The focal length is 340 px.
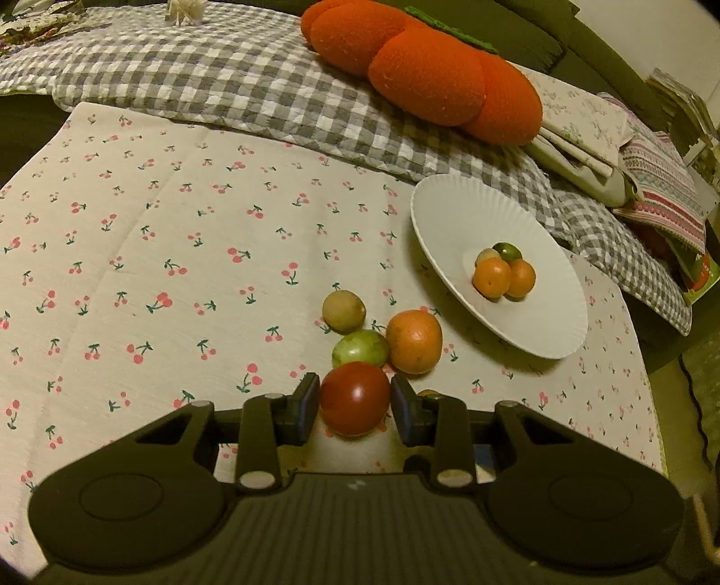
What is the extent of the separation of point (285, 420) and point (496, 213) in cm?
32.9

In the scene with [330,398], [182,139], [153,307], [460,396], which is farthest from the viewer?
[182,139]

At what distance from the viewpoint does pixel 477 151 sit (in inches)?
14.66

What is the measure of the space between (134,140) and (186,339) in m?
0.233

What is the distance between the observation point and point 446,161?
13.73 inches

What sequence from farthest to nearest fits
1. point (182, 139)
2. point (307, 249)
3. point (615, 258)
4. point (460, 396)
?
point (615, 258) > point (182, 139) > point (307, 249) > point (460, 396)

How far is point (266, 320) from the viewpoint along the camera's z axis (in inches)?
8.15

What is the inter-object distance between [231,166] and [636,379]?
535mm

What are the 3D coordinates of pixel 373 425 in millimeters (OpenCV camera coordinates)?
(9, 62, 162)

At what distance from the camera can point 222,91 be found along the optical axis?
279 millimetres

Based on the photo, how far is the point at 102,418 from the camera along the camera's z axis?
0.137 m

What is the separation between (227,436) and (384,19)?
0.405 meters

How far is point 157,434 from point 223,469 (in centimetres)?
9.5

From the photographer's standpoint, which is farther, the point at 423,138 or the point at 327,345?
the point at 423,138

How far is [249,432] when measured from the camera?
8.2 cm

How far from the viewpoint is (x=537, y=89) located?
0.510 metres

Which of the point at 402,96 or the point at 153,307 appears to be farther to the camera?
the point at 402,96

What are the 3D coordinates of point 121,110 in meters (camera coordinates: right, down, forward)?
(-0.258, -0.213, 0.257)

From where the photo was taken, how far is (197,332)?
186mm

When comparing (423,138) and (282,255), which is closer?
(282,255)

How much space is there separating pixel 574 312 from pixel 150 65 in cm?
52.8

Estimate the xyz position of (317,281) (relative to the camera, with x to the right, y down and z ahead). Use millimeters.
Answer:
(-27, -15, 236)

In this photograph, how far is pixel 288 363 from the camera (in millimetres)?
196
